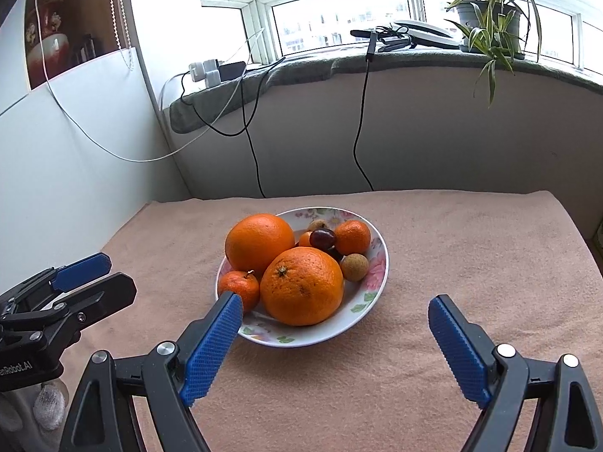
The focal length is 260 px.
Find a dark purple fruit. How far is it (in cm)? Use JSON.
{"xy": [323, 238], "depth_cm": 23.8}
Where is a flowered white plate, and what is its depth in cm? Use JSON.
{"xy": [263, 329], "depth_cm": 20.9}
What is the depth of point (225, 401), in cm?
17.2
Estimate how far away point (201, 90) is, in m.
0.488
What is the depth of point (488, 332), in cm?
18.5
